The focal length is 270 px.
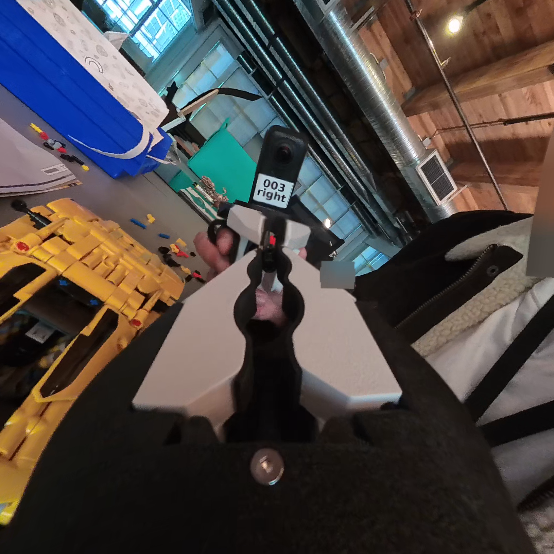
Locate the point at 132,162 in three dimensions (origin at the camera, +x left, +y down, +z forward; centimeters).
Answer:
(24.1, -19.0, 45.0)

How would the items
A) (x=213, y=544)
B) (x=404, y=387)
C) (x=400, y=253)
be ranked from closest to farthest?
(x=213, y=544) → (x=404, y=387) → (x=400, y=253)

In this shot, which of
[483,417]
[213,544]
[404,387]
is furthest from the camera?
[483,417]

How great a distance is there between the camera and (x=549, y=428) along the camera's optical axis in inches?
7.87

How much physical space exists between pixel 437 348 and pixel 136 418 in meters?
0.304

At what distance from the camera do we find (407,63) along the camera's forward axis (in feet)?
11.735

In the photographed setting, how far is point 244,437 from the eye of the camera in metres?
0.252

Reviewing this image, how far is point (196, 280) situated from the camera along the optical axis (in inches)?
16.88

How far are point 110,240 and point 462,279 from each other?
0.311 metres

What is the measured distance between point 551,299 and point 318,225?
50.33 inches

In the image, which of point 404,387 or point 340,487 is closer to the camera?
point 340,487

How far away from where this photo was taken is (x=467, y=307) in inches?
11.00

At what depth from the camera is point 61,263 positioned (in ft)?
0.445

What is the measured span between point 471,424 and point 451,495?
0.068 ft

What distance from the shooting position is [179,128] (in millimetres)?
3229

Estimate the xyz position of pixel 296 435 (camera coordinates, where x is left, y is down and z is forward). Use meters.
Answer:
(-0.019, 0.162, 0.281)

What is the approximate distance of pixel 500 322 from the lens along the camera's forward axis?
26.6 cm

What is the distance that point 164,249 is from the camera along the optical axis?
401mm

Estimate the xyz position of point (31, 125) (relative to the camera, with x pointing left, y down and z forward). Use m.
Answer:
(0.332, -0.205, 0.363)

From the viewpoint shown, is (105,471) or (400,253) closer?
(105,471)

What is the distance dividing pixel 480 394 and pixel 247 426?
21.2 cm

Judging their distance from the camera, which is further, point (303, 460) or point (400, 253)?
point (400, 253)

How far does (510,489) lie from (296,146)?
0.322 metres
